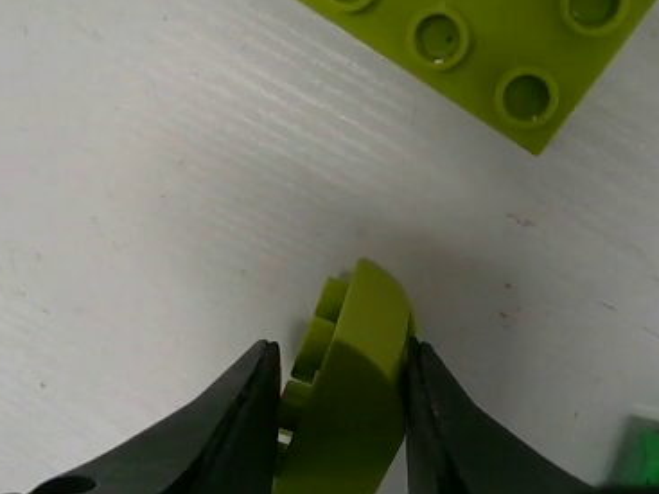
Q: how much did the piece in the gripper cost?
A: can't tell its price from a photo.
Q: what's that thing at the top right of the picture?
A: a lime green toy brick plate with studs
Q: Find the depth of pixel (x=106, y=149). Use inches. Reply in plain English.
A: The estimated depth of pixel (x=106, y=149) from the camera is 6 inches.
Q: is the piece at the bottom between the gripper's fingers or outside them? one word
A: between
